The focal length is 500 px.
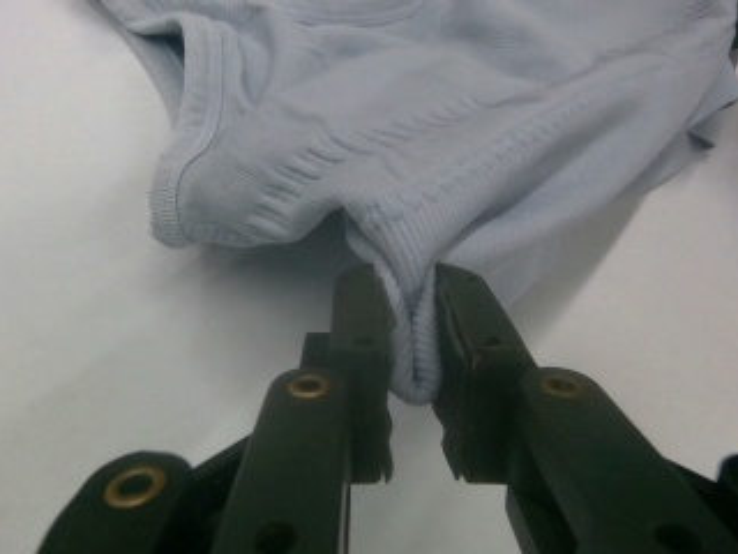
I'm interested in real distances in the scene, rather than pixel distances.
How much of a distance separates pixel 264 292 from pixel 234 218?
0.051 metres

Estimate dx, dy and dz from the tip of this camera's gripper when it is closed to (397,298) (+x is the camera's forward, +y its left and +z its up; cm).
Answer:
(-0.8, 0.1, 0.3)

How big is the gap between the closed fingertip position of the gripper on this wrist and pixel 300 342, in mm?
67

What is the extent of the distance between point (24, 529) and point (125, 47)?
197mm

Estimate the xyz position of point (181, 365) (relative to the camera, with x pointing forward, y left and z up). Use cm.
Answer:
(15.8, 6.0, -2.8)

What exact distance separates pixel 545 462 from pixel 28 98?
22.9 centimetres

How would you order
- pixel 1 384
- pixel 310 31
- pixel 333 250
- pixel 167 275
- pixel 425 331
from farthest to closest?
pixel 310 31 > pixel 333 250 > pixel 167 275 > pixel 1 384 > pixel 425 331

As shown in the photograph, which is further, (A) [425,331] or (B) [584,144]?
(B) [584,144]

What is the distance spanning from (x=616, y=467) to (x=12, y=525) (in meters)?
0.146

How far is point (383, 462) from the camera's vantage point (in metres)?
0.080

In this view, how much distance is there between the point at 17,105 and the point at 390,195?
0.583ft

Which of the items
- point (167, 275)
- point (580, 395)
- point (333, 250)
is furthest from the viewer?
point (333, 250)

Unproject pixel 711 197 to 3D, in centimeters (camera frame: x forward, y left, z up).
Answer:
(26.5, -18.0, 4.2)

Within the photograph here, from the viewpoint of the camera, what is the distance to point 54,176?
0.182 m

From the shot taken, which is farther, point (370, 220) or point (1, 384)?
point (1, 384)

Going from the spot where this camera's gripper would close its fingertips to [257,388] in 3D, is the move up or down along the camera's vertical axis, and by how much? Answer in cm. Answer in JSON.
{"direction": "down", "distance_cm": 2.8}

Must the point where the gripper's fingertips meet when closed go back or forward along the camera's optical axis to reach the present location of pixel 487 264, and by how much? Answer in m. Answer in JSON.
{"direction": "forward", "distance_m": 0.021}

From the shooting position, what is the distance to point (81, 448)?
13.9 cm

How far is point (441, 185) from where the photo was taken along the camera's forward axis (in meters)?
0.112

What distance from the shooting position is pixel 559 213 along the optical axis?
0.498 feet

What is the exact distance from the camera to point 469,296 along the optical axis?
9.5 cm

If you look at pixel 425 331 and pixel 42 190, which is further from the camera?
pixel 42 190

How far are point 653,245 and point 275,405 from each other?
0.225 meters

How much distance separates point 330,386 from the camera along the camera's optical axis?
0.072 m

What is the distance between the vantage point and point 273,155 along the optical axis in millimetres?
122

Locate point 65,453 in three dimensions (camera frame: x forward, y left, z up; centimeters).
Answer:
(13.8, 8.5, -5.0)

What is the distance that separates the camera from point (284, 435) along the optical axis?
63 mm
